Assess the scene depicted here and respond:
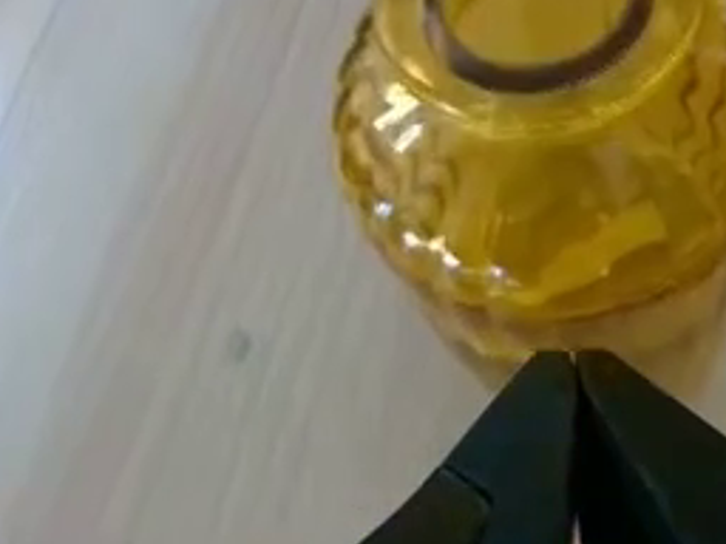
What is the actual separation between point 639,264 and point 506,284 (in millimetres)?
17

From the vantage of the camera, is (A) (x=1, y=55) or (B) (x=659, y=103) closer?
(B) (x=659, y=103)

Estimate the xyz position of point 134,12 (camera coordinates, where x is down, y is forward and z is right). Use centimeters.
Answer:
(-6.7, 24.2, -5.7)

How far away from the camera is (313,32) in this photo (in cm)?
22.4

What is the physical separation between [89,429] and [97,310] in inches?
1.04

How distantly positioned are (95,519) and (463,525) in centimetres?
14.8

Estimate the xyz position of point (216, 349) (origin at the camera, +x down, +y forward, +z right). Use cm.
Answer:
(1.6, 20.2, -3.0)

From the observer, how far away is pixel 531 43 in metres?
0.113

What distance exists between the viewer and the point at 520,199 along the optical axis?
112 mm

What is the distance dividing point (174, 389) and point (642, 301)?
116mm

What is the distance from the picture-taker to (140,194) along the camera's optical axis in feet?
0.728

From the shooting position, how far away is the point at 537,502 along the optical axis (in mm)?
68

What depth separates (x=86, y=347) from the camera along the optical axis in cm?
21.2

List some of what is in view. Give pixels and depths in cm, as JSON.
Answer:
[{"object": "yellow vase", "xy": [560, 114], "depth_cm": 10.8}]

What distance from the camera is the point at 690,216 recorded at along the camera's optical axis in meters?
0.111

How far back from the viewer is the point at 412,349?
0.620 feet

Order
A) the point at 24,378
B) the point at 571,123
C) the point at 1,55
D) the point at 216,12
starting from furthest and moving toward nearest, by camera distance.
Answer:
the point at 1,55, the point at 216,12, the point at 24,378, the point at 571,123

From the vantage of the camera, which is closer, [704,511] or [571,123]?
[704,511]
